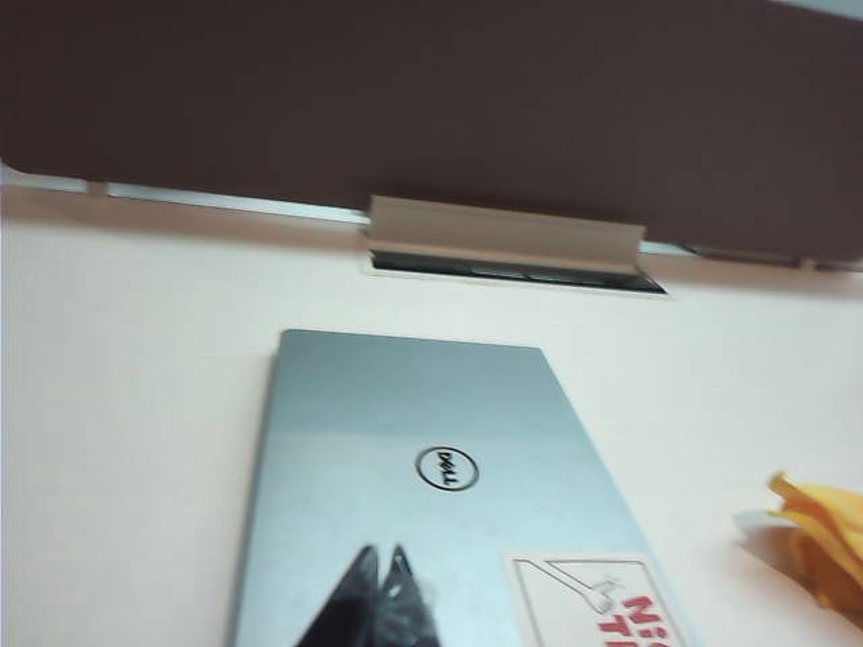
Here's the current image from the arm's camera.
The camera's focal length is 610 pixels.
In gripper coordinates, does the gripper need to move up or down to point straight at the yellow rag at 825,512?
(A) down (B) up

A

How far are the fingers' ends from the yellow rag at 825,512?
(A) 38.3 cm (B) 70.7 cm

A

